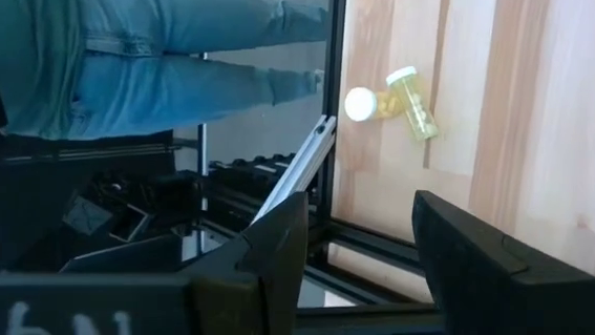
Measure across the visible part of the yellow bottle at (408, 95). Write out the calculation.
Real size ~ 6.5 cm
Edge pixels: (399, 69), (424, 139)
Size in pixels = sqrt((424 - 399)**2 + (139 - 69)**2) = 74 px
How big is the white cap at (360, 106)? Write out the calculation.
Real size ~ 2.6 cm
Edge pixels: (360, 87), (360, 120)
Size in pixels = 120 - 87 = 33 px
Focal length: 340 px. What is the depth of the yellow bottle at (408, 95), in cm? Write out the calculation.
Distance = focal length * real size / size in pixels = 340 * 6.5 / 74 = 29.9 cm
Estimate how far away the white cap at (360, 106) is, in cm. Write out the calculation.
Distance = focal length * real size / size in pixels = 340 * 2.6 / 33 = 26.8 cm
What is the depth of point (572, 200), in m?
0.244
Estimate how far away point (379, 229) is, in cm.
34.4
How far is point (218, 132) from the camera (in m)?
1.812
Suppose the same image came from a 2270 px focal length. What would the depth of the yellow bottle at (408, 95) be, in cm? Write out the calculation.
Distance = focal length * real size / size in pixels = 2270 * 6.5 / 74 = 199.4 cm
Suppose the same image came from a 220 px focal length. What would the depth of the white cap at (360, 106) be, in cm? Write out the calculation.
Distance = focal length * real size / size in pixels = 220 * 2.6 / 33 = 17.3 cm
